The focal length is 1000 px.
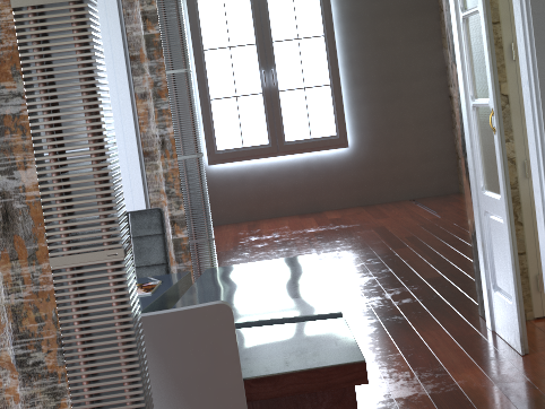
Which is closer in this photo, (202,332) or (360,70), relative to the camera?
(202,332)

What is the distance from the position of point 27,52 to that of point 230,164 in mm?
9670

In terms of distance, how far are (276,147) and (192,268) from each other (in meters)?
6.48

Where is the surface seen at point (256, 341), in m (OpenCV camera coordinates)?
(-0.04, 0.37, 2.70)

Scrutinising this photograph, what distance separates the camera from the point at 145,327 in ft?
6.40

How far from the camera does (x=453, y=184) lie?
11.4m

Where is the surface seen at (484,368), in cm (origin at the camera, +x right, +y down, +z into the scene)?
(94, 73, 442)

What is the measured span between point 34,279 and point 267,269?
7.50ft

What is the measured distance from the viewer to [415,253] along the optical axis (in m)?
7.67

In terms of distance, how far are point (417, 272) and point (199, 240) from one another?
102 inches

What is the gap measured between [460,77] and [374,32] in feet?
20.9

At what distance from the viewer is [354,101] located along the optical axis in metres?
11.2

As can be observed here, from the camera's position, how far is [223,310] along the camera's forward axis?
6.45ft

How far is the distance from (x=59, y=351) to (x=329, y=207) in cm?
981

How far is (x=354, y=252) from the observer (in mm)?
8127

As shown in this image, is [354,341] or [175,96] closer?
[354,341]

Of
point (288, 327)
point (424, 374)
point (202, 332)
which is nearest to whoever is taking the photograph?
point (202, 332)

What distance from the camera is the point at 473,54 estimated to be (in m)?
4.74

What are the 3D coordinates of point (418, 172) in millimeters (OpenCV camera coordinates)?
(1673, -368, 11348)

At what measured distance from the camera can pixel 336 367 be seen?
2.37m

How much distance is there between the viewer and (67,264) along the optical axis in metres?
1.56

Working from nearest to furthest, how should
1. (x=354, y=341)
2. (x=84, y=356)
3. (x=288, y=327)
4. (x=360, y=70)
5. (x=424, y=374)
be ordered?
1. (x=84, y=356)
2. (x=354, y=341)
3. (x=288, y=327)
4. (x=424, y=374)
5. (x=360, y=70)
